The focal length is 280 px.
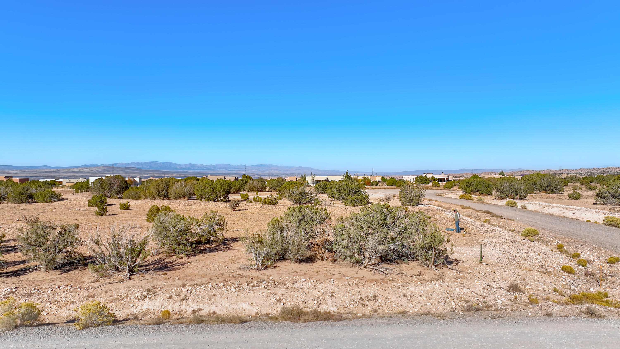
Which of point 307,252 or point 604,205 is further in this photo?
point 604,205

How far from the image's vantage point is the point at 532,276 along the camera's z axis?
28.8ft

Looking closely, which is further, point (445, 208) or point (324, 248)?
point (445, 208)

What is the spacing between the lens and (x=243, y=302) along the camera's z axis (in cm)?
666

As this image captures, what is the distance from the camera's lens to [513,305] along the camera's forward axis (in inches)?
267

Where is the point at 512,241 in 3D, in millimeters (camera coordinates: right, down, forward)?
(9758, 3231, 13555)

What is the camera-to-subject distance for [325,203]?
23.1 m

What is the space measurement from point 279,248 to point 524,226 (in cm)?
1633

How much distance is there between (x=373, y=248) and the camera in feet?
29.5

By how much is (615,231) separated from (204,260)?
2130 centimetres

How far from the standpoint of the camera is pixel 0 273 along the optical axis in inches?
313

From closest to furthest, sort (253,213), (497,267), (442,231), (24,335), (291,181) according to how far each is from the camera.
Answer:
(24,335) → (497,267) → (442,231) → (253,213) → (291,181)

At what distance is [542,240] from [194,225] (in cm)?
1640

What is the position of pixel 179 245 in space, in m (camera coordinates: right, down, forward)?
(-4.57, 2.50, 9.86)

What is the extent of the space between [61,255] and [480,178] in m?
57.7

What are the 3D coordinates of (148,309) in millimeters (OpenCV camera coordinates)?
(-3627, 3027, 6301)

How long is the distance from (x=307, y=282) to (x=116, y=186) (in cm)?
2932

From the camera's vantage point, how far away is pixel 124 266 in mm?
8039

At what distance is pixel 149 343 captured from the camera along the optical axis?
4898 millimetres

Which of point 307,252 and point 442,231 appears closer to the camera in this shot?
point 307,252

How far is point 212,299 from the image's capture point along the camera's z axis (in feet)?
22.1

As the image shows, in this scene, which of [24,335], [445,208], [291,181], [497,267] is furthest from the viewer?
[291,181]

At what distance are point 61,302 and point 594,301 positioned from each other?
41.8 feet
